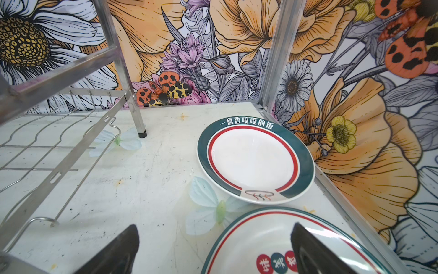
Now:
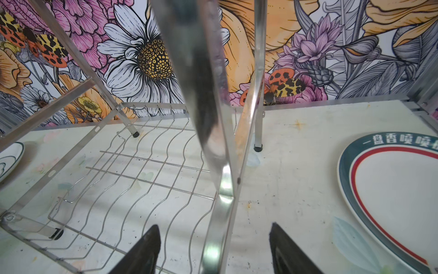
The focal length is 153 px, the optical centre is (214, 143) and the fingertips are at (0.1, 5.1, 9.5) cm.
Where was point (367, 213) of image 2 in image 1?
[213, 167]
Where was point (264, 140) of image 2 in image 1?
[150, 128]
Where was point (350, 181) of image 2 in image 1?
[207, 149]
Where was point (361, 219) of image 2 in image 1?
[206, 172]
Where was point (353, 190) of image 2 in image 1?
[208, 154]
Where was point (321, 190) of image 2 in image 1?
[189, 159]
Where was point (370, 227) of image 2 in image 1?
[212, 176]
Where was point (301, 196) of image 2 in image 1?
[172, 166]
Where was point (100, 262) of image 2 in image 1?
out of view
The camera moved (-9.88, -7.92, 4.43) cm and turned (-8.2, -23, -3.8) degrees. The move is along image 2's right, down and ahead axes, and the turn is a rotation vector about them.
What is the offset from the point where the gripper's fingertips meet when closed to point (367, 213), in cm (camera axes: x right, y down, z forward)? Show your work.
Same point in image 1: (213, 167)
Lens distortion: small
With the camera's turn undone = (213, 167) rotated by (8.2, 23, 3.8) degrees = (276, 148)
Shift in x = 276 - 367 = -91 px
Pixels from centre = 276 - 214 = 62 px
Depth = (focal length * move right - pixels from centre * move ahead) / shift = (153 * (-9.88) - 62 * 4.43) / (-91) = (-1511.64 - 274.66) / (-91) = -1786.3 / (-91) = 19.6 cm
Right of the camera: about 19.5 cm
Down from the camera: about 8.3 cm
From the fingertips = (right, down, depth) - fingertips = (19.5, 8.3, 19.6) - (0.1, 5.1, 9.5) = (19.4, 3.2, 10.1) cm
Is that point where the fingertips would close? no
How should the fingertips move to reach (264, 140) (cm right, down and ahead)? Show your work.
Same point in image 1: (150, 128)
Lens distortion: small
With the camera's turn undone = (150, 128) rotated by (8.2, 23, 3.8) degrees = (216, 105)
Shift in x = 216 - 264 = -48 px
Pixels from centre = 216 - 214 = 2 px
Depth = (focal length * move right - pixels from centre * move ahead) / shift = (153 * (-9.88) - 2 * 4.43) / (-48) = (-1511.64 - 8.86) / (-48) = -1520.5 / (-48) = 31.7 cm
Right of the camera: about 10.2 cm
Down from the camera: about -0.5 cm
From the fingertips = (right, down, depth) - fingertips = (10.2, -0.5, 31.7) - (0.1, 5.1, 9.5) = (10.1, -5.6, 22.2) cm
Is that point where the fingertips would close? no
